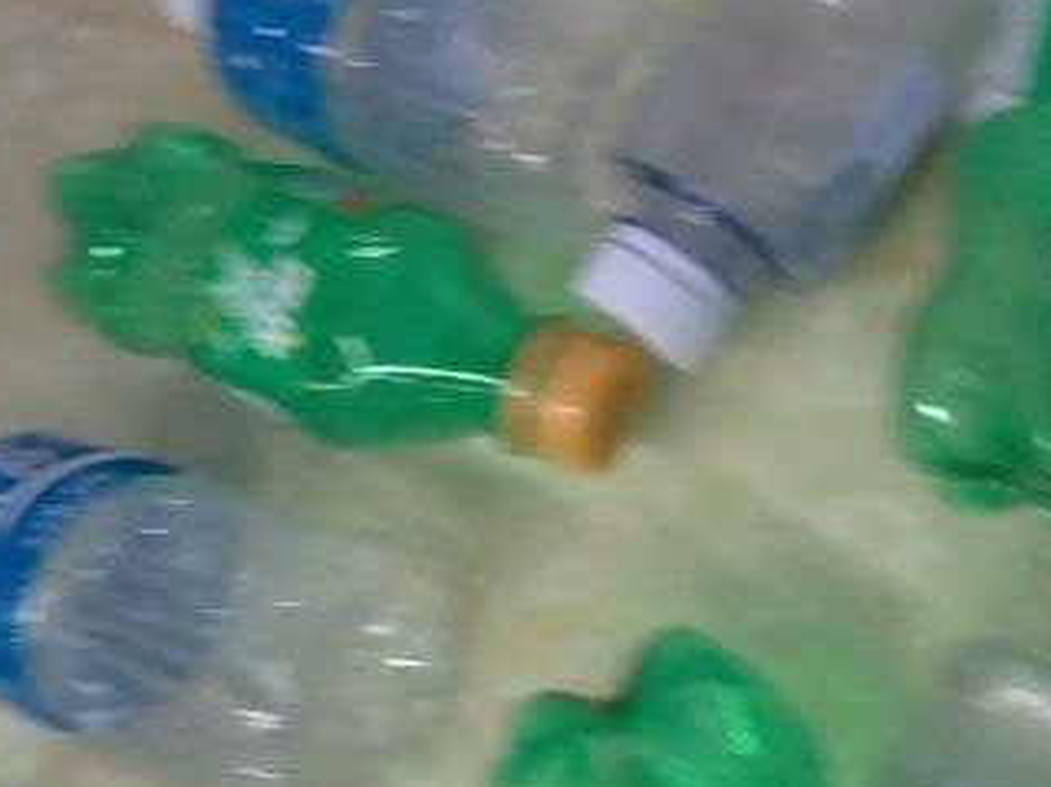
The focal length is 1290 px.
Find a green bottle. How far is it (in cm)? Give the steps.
Position in the image: (334, 301)
Opposite edges: (300, 423), (383, 198)
Apparent span = √((383 − 300)² + (423 − 198)²) = 240 px
Actual span ≈ 5.4 cm
Depth = focal length × actual span ÷ apparent span = 1290 × 5.4 ÷ 240 = 29.0 cm
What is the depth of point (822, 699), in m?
0.259
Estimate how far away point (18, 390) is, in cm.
38.8
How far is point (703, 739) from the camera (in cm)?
22.2
